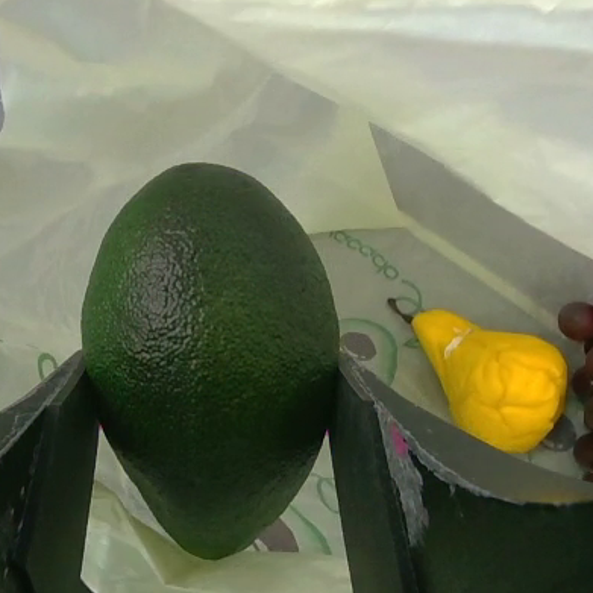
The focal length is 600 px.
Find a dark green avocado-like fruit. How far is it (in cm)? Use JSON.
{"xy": [211, 345], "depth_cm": 11.6}
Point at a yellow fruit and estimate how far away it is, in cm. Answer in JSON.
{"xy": [495, 378], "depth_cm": 29.1}
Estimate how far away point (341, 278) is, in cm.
37.9
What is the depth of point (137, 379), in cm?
11.9
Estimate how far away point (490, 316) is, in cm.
35.7
